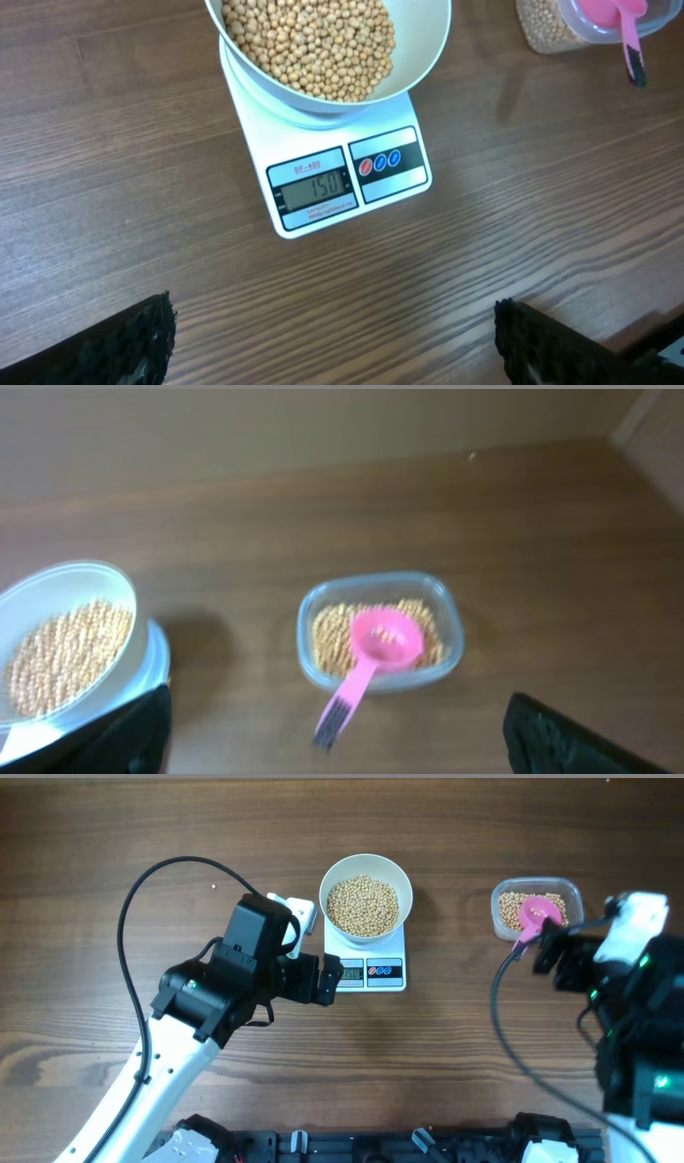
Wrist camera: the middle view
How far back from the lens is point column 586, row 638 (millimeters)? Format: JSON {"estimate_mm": 401}
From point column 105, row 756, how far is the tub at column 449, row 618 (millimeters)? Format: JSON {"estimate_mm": 323}
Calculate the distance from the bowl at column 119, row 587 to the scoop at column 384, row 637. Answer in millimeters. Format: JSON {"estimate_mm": 299}
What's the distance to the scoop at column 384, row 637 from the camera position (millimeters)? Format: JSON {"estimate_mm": 375}
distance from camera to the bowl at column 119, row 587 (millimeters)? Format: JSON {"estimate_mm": 383}
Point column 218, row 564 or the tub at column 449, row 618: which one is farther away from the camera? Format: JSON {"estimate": "point column 218, row 564"}
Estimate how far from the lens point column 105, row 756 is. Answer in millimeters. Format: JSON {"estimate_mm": 68}
